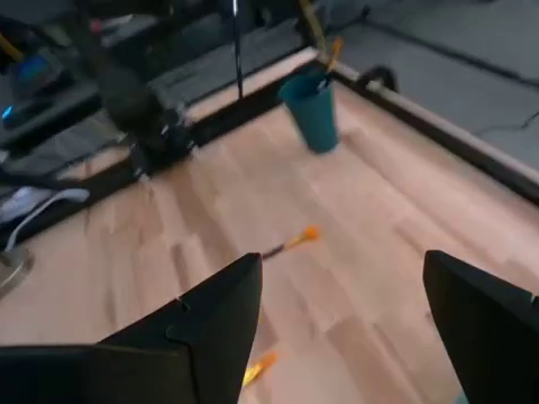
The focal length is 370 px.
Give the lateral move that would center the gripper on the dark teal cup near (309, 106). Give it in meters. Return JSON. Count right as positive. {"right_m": -0.019}
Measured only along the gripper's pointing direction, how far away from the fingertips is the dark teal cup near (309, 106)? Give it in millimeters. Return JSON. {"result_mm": 434}
